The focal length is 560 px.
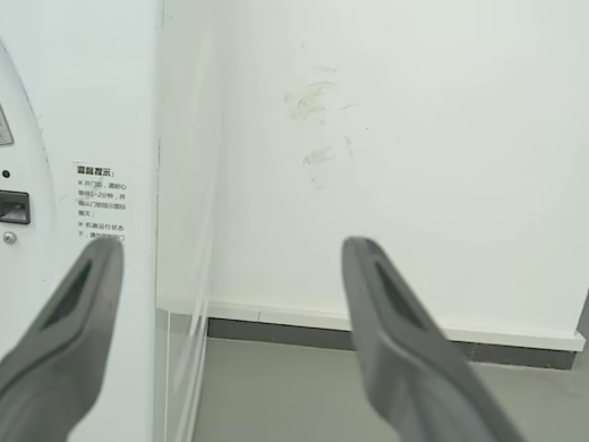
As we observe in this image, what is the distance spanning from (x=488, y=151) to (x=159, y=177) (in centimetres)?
77.3

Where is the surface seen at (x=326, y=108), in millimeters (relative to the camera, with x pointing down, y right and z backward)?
(-188, 51, -945)

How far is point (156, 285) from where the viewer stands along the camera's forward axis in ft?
1.176

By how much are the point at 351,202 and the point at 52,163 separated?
0.728 m

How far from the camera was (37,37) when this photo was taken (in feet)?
0.957

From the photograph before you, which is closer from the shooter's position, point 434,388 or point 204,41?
point 434,388

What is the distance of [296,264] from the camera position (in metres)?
1.045

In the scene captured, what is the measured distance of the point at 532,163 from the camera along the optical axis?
996 millimetres

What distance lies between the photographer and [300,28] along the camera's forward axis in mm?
897

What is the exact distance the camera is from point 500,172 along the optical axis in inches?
39.32

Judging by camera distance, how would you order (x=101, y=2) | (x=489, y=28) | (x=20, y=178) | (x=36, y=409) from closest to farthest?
(x=36, y=409) → (x=101, y=2) → (x=20, y=178) → (x=489, y=28)

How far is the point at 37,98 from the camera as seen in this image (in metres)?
0.303

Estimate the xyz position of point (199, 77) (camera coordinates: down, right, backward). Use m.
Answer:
(-0.126, -0.084, -0.484)

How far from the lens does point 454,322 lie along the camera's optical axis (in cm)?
109.5

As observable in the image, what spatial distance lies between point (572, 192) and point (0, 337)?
0.944m

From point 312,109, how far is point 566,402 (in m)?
0.698

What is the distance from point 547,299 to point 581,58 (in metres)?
0.430

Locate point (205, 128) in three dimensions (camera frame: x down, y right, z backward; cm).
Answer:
(-9.5, -9.2, -56.9)

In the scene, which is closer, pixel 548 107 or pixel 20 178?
pixel 20 178

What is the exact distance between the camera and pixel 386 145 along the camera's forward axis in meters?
0.972

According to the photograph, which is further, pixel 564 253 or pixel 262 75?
pixel 564 253

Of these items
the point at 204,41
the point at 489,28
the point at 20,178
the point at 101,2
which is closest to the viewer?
the point at 101,2

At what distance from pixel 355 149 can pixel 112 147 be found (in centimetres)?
69.3
